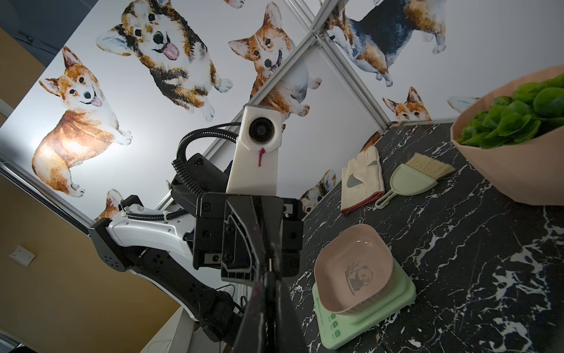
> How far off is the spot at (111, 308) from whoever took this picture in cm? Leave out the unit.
97.2
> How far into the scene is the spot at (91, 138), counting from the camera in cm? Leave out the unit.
68.7
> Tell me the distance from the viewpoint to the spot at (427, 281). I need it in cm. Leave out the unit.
30.7
